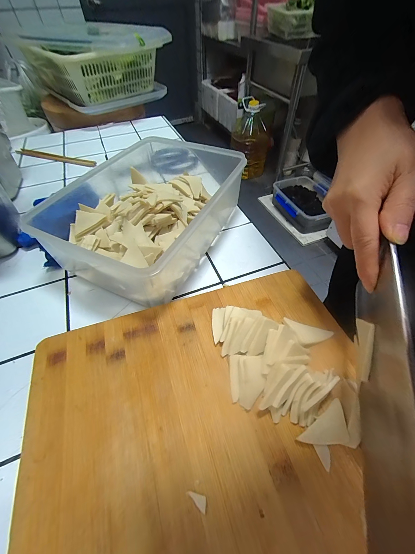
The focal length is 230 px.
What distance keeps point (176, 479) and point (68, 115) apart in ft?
2.861

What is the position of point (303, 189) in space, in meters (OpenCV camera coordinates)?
(0.647, -0.592, 1.578)

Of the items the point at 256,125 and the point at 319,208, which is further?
the point at 256,125

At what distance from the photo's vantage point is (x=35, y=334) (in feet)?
1.065

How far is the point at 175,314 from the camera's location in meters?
0.270

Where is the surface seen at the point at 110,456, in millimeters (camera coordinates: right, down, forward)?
(-78, 145, 188)

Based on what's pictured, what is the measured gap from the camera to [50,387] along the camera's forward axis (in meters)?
0.221

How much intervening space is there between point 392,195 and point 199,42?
2.802 metres

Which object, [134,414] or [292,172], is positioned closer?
[134,414]

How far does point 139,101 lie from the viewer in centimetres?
70.5

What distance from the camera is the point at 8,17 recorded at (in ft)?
4.254

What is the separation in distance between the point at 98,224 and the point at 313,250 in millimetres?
1301

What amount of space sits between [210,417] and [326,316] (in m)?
0.166

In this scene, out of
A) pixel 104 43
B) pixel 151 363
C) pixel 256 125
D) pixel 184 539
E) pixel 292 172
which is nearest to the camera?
pixel 184 539

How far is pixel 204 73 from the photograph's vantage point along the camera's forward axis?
2234 millimetres

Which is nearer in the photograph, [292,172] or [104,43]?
[104,43]

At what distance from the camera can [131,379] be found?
22.6 cm

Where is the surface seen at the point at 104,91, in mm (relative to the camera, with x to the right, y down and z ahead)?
(-294, -529, 666)

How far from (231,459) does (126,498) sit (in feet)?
0.272

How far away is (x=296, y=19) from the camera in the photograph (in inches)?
51.91

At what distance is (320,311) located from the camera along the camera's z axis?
0.271 metres

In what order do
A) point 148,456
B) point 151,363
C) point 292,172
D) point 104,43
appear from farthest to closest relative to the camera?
point 292,172
point 104,43
point 151,363
point 148,456

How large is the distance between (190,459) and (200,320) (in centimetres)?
12.5
